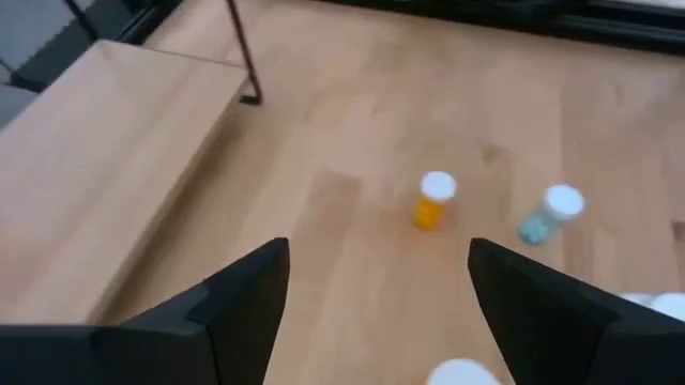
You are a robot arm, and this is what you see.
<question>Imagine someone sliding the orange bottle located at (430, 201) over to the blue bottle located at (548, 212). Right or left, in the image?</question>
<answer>Right.</answer>
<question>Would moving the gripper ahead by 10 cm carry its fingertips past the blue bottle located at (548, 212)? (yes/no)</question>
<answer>No.</answer>
